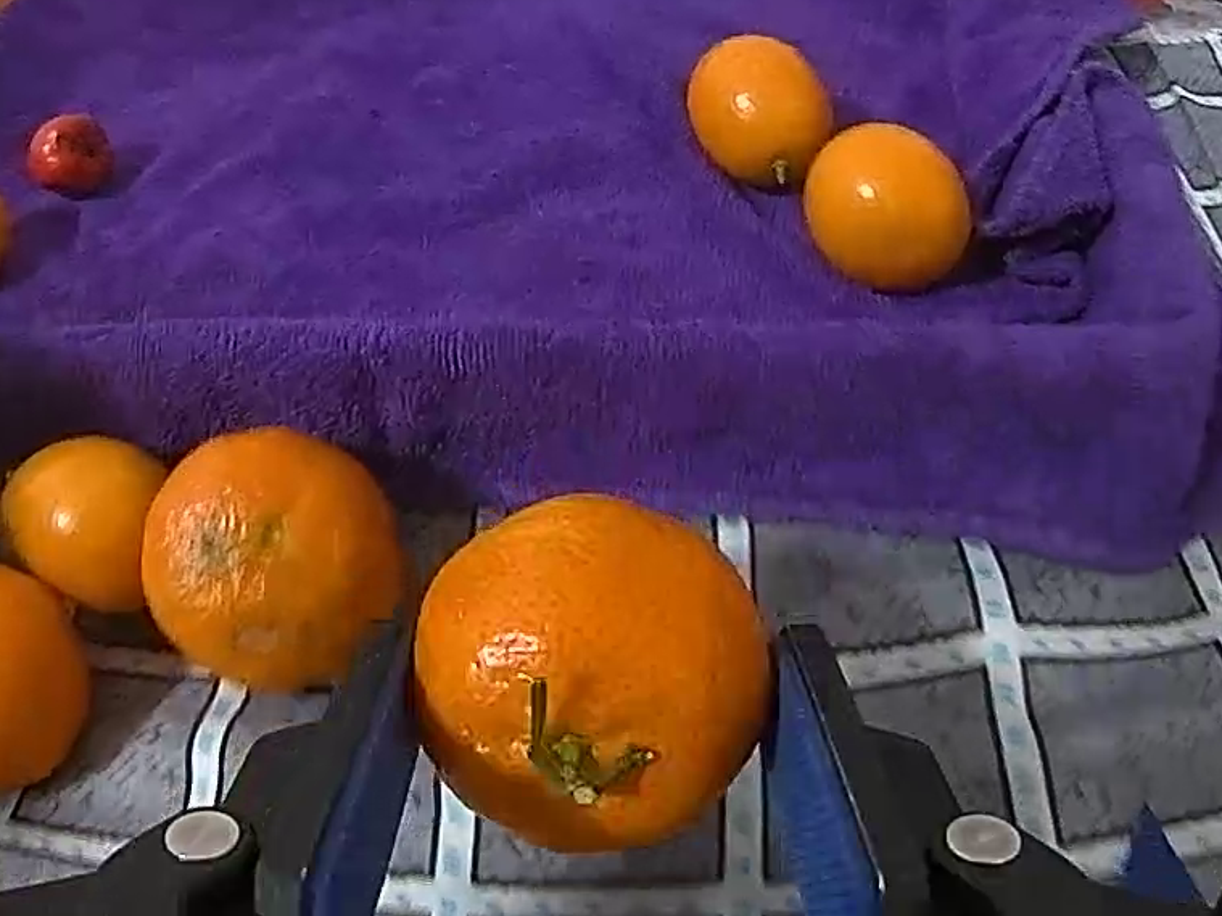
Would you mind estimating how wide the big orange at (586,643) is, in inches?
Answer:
Around 1.6 in
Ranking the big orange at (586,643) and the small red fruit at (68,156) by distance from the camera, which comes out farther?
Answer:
The small red fruit
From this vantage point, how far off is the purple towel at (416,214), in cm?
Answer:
Around 22.7 cm
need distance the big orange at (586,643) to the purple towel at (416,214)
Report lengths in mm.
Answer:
Around 149 mm
